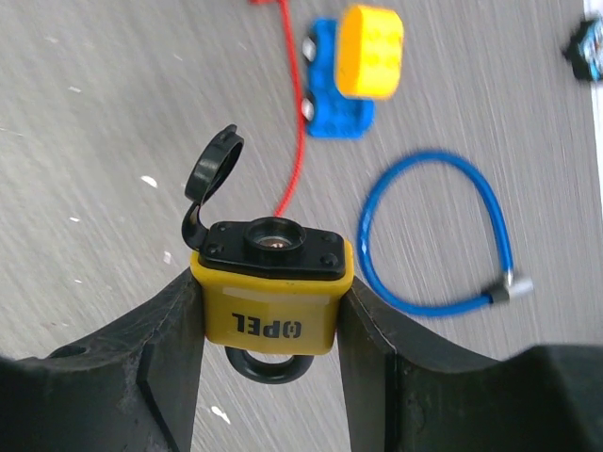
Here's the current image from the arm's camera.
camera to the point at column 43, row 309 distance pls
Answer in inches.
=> 12.0
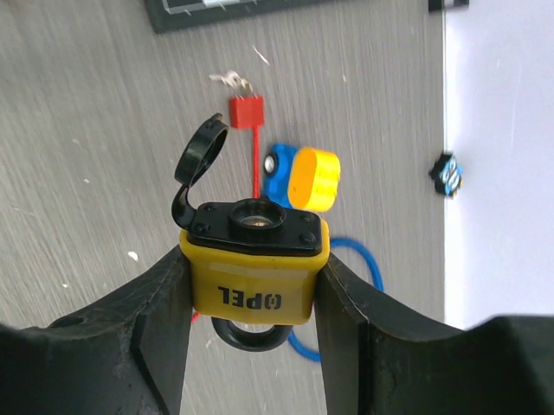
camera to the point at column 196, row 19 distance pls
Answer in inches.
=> 12.8
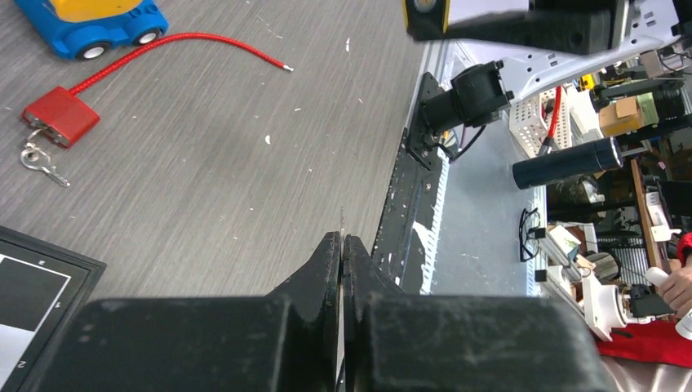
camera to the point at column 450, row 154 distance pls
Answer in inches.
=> 25.5
